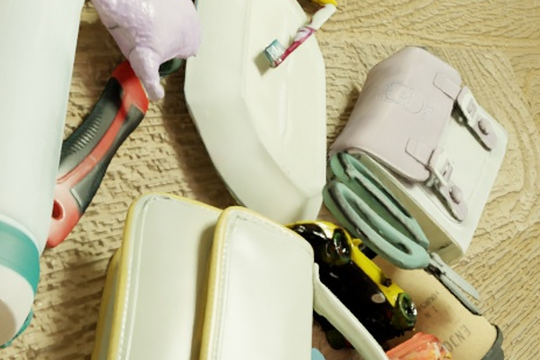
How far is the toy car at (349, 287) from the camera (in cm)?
78.8
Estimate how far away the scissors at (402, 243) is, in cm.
82.7
